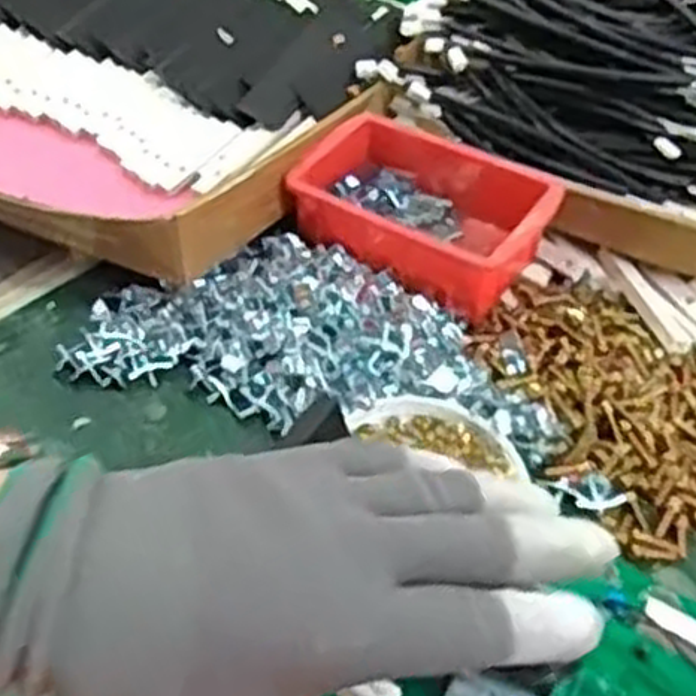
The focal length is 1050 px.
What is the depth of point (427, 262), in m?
0.63
